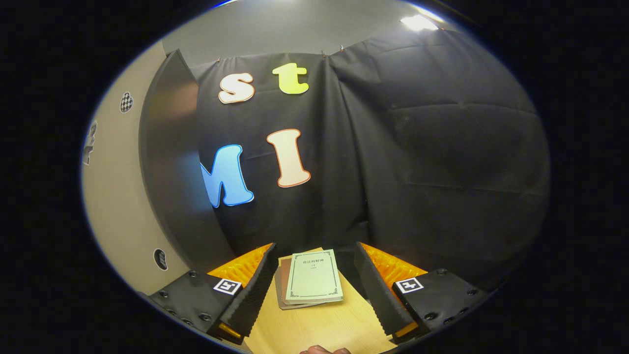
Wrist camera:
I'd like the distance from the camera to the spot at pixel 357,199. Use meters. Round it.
Measured from the camera, the spot at pixel 357,199 is 0.82 m away.

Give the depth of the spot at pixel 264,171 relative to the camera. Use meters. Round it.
The camera sees the spot at pixel 264,171 at a depth of 0.72 m.

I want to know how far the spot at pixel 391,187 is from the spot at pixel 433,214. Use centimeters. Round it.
The segment joining the spot at pixel 391,187 and the spot at pixel 433,214 has a length of 26 cm.

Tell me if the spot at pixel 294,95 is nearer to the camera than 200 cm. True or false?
true

